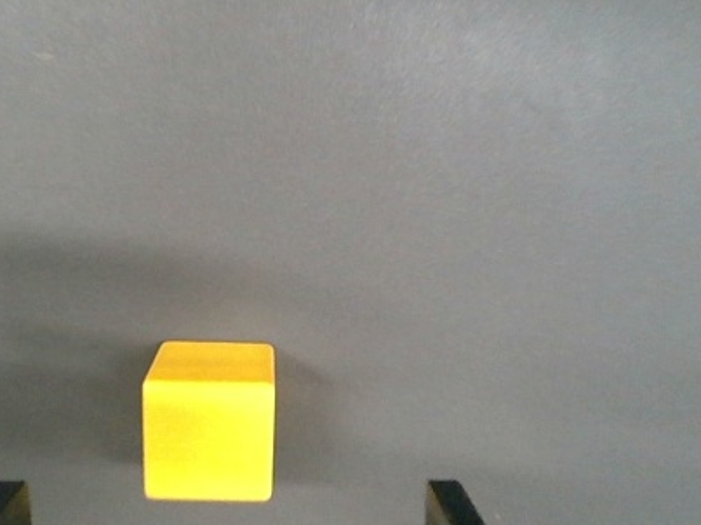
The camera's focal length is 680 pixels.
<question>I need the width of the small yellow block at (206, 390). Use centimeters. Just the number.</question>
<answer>4.9</answer>
